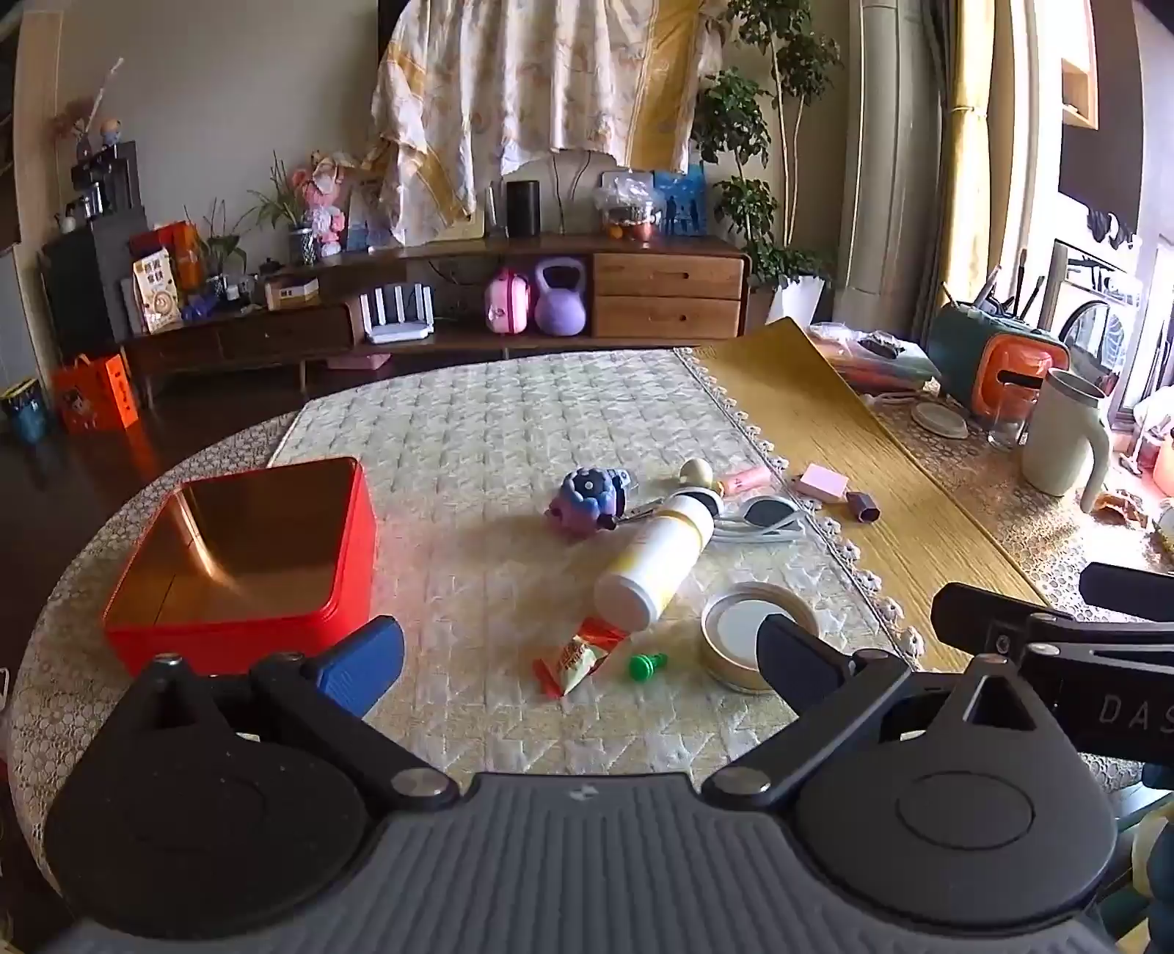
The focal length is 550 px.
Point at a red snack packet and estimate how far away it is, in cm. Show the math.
Location: (593, 641)
Opposite edges: (541, 685), (611, 626)
Span in the image = sqrt((611 - 541)**2 + (685 - 626)**2) = 92 px
Real span ~ 5.5 cm
Depth = focal length * real span / span in the image = 550 * 5.5 / 92 = 32.9 cm
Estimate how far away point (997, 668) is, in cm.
7.4
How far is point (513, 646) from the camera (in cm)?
33.7
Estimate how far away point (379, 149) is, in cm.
156.8
